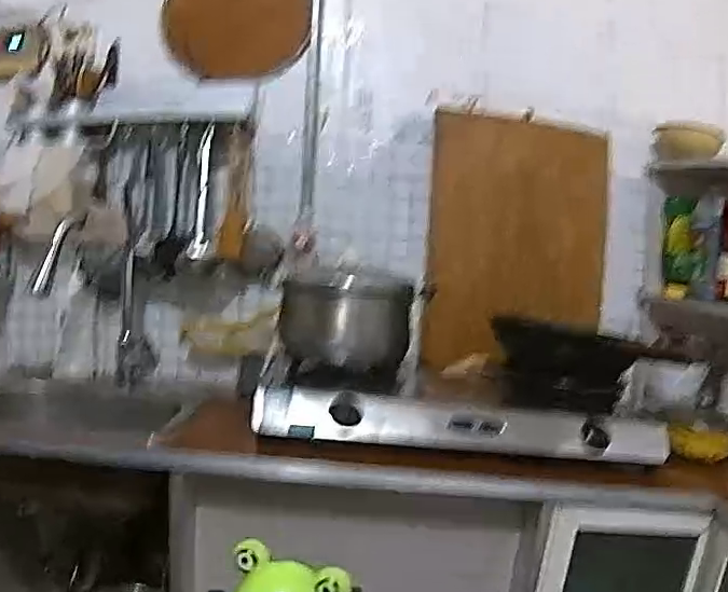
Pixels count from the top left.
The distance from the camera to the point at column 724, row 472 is 1.125 m.
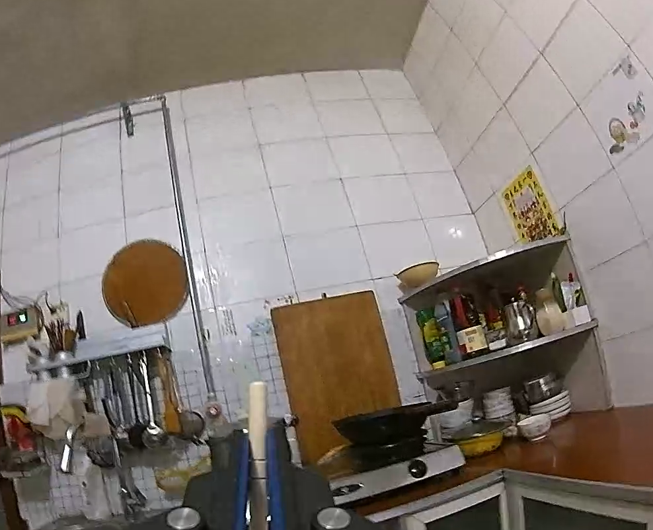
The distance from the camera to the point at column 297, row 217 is 1.748 m.
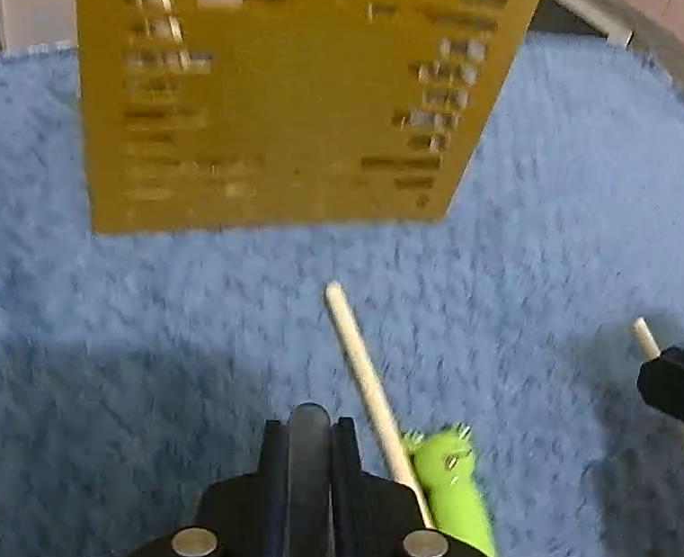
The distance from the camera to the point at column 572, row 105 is 0.377 m.
